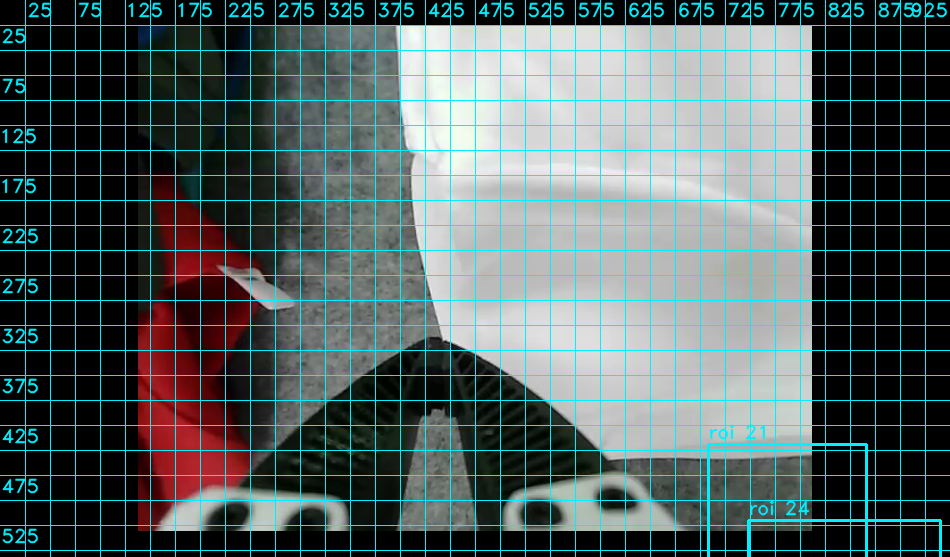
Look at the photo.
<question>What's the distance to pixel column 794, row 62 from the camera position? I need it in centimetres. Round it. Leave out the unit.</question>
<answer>13</answer>
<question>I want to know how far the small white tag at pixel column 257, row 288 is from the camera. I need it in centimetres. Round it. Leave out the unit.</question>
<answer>12</answer>
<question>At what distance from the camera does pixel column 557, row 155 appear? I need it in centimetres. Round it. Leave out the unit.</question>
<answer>14</answer>
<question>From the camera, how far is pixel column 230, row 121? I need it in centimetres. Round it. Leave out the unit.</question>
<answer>14</answer>
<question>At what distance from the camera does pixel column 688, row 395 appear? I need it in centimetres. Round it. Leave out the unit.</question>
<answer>16</answer>
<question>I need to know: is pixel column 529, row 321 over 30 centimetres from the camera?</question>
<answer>No</answer>
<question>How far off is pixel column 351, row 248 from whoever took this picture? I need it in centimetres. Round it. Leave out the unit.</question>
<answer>15</answer>
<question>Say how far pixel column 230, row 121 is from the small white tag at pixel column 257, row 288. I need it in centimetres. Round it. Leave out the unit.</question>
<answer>5</answer>
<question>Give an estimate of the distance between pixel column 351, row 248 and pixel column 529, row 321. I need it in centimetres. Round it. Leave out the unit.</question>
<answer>6</answer>
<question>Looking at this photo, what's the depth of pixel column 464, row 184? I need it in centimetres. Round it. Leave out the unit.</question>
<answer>14</answer>
